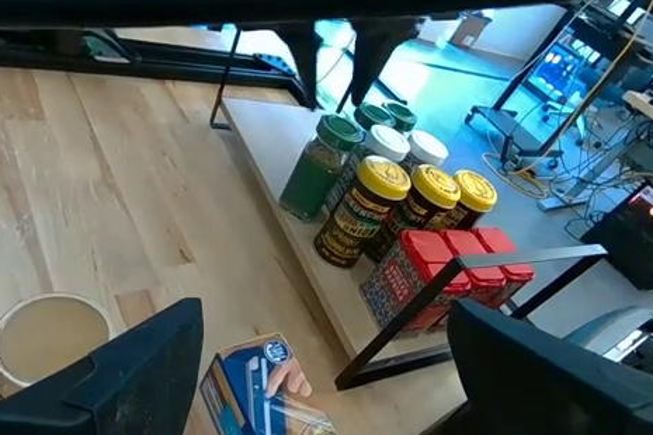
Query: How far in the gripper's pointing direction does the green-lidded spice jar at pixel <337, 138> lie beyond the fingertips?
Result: Roughly 0.369 m
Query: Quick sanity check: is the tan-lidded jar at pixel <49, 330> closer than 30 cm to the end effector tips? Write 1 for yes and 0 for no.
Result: 1
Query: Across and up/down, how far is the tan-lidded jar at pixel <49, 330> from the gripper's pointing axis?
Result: Left: 0.137 m, down: 0.074 m
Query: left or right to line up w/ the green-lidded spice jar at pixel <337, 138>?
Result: Right
